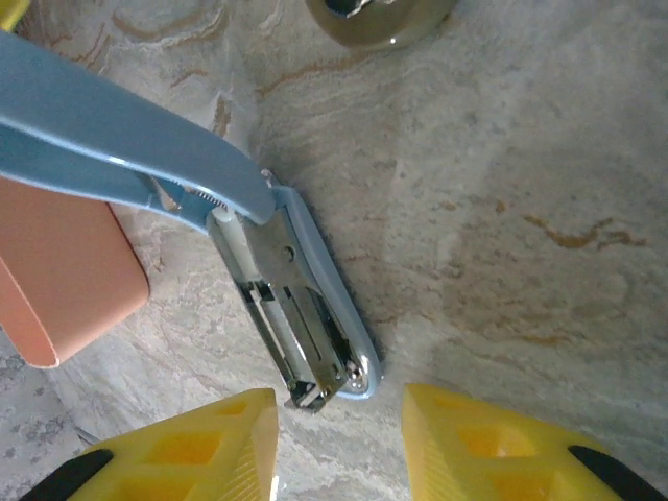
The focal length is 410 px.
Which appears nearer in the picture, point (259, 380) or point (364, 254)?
point (364, 254)

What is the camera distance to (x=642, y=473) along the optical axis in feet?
0.24

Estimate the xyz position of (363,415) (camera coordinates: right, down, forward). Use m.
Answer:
(0.008, 0.049, 0.120)

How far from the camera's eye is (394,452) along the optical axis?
0.12m

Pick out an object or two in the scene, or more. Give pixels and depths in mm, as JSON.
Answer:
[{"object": "stapler", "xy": [303, 313], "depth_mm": 95}]

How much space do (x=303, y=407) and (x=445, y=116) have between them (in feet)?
0.26

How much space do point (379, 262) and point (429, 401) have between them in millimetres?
31

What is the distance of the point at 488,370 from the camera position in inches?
3.32

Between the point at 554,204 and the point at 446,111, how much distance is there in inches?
0.91

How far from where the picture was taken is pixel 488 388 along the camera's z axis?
0.09 metres

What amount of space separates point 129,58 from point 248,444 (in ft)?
0.38

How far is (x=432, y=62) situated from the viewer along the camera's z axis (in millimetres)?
66

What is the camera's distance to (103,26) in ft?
0.41

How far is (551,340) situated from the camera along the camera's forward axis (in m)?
0.07

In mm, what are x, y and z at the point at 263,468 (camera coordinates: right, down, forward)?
(-14, 43, 80)

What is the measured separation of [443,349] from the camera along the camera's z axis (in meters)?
0.09

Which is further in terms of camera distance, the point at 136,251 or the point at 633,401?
the point at 136,251

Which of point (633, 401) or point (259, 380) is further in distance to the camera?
point (259, 380)
